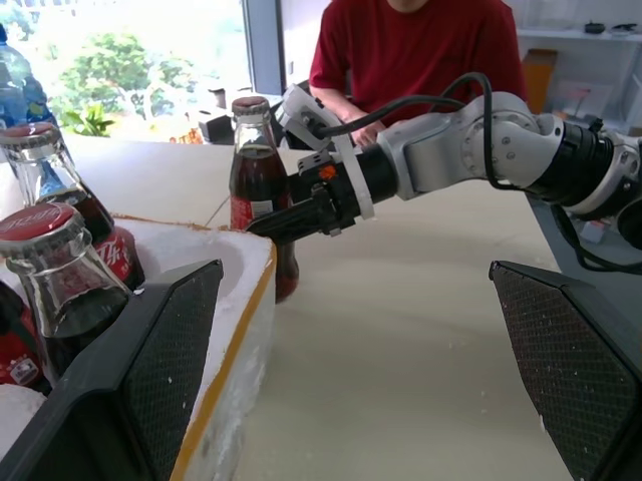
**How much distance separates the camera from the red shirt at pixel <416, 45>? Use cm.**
86.0 cm

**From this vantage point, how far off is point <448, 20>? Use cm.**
83.1 cm

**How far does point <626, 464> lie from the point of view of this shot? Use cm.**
6.2 cm

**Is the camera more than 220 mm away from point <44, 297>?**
no

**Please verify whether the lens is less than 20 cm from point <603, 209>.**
no

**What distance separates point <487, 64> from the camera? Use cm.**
84.0 cm

